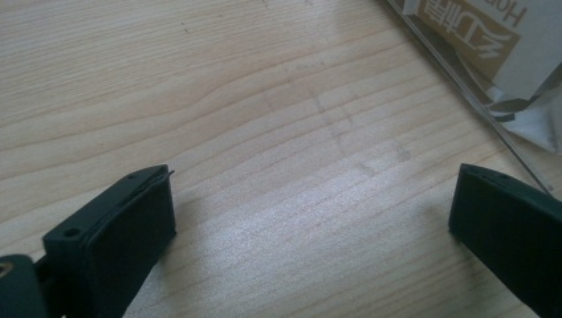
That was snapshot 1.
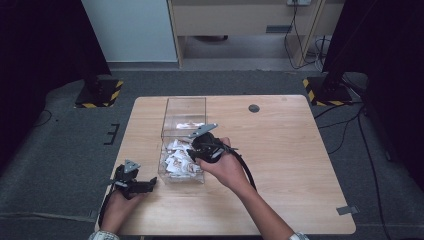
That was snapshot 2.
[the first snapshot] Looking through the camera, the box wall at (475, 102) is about 13 cm away.
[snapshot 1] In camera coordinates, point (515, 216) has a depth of 7 cm.
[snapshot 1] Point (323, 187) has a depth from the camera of 11 cm.
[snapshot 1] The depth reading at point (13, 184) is 11 cm.
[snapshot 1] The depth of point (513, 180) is 7 cm.
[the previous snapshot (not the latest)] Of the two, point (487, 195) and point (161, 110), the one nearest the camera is point (487, 195).
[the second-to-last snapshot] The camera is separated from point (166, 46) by 14 cm.
